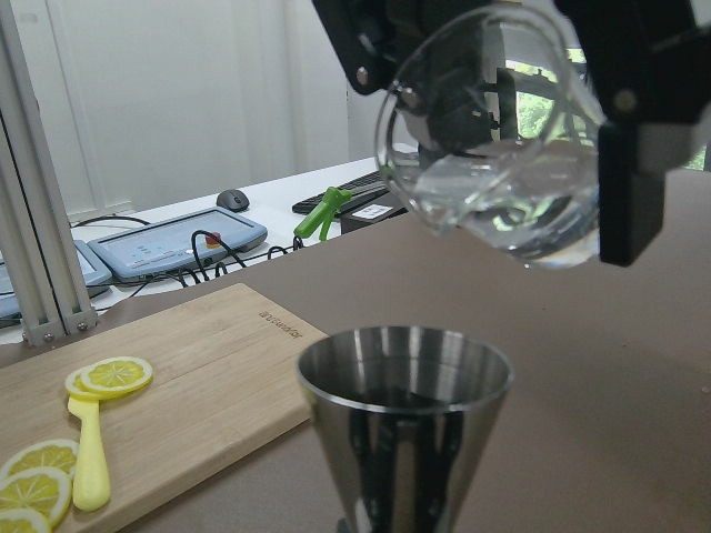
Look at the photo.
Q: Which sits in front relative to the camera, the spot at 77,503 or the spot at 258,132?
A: spot at 77,503
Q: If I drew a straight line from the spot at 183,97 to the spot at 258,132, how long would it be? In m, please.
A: 0.406
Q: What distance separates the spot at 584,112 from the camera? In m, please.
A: 0.135
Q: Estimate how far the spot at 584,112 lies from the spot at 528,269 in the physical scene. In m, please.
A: 0.576
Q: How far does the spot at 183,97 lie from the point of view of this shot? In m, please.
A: 2.551
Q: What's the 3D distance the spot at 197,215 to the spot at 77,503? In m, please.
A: 0.894
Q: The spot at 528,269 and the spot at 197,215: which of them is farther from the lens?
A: spot at 197,215
